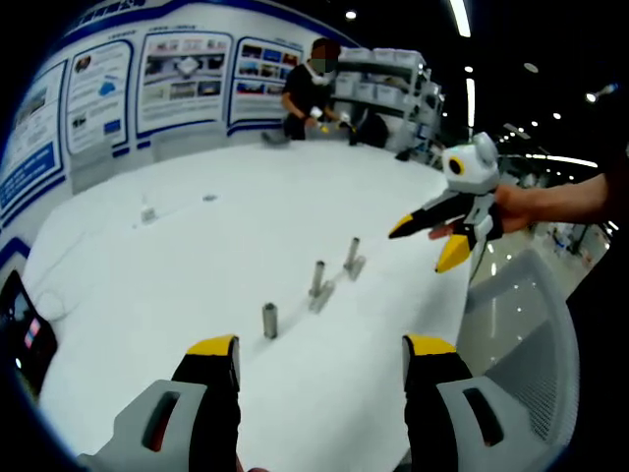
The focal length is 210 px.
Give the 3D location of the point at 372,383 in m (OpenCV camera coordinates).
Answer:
(0.062, 0.160, 0.187)

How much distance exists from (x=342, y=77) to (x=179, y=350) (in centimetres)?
307.5

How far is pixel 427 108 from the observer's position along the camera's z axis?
8.125ft

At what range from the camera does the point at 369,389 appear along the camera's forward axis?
7.14 inches

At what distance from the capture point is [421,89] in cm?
210.4

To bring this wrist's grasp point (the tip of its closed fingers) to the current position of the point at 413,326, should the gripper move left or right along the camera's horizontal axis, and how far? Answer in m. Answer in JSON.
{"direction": "right", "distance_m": 0.133}

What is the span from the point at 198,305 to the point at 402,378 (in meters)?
0.273

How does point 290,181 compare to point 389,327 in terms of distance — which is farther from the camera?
point 290,181

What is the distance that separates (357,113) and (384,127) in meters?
1.348

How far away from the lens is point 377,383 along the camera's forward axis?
0.618 ft

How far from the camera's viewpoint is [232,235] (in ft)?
1.211

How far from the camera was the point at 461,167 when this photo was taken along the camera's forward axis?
0.210 m

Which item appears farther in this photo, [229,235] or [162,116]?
[162,116]

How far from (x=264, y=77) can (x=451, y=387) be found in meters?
2.696

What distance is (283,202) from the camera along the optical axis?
1.666ft

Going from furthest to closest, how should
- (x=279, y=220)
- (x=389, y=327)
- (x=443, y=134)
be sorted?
1. (x=443, y=134)
2. (x=279, y=220)
3. (x=389, y=327)

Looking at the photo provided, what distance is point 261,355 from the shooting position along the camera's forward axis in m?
0.202

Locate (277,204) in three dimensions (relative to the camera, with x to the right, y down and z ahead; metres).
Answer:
(-0.097, -0.089, 0.496)

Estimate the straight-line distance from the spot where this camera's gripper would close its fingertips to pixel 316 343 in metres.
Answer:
0.127

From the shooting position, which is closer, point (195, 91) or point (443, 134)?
point (195, 91)

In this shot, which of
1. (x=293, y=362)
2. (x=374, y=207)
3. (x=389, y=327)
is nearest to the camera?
(x=293, y=362)

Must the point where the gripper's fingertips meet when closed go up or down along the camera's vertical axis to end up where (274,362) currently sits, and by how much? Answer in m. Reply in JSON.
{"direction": "down", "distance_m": 0.074}

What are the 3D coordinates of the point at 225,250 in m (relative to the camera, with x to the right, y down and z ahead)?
(-0.157, 0.016, 0.333)

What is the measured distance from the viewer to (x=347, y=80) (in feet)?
7.000

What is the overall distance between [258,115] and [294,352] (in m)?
2.562

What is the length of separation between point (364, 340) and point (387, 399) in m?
0.084

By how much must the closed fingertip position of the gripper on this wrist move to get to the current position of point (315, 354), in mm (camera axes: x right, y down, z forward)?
(-5, 71, 98)
